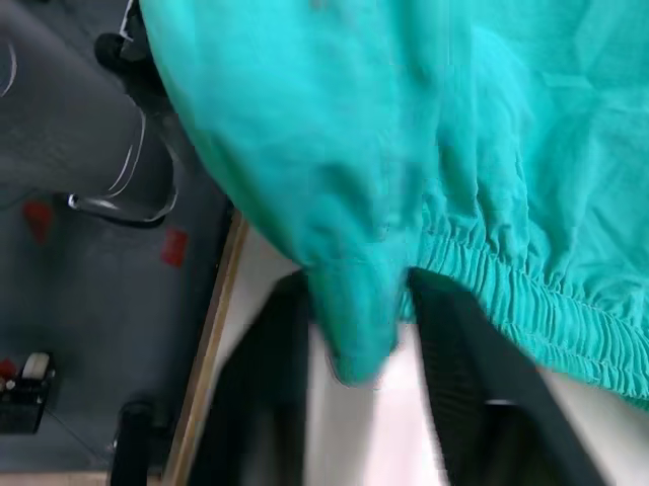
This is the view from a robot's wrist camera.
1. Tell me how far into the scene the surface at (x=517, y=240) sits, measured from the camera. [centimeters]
It's roughly 11.2 cm from the lens.
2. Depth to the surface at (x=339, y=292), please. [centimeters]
I'd estimate 8.0 cm.
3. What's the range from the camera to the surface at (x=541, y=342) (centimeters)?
Estimated at 11.3 cm.
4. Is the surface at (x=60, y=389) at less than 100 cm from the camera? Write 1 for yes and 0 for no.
1
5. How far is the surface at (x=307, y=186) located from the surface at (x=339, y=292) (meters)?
About 0.022 m apart.
